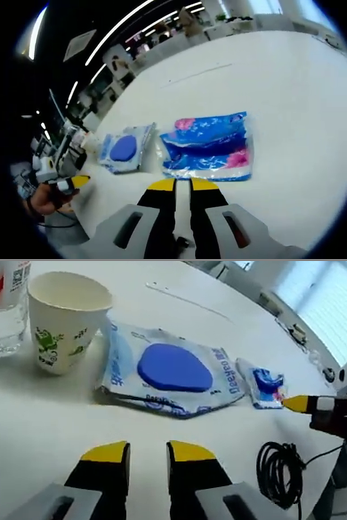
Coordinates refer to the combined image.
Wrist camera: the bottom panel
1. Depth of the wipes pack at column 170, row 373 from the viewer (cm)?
About 22.3 cm.
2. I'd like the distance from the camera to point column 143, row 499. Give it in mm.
It's 134 mm away.
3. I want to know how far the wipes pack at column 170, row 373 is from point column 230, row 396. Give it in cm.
I'd say 10.0 cm.
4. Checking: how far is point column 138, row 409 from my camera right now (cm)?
Close to 18.4 cm.
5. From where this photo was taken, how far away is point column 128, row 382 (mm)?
182 mm, roughly.
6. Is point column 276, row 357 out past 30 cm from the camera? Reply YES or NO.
YES
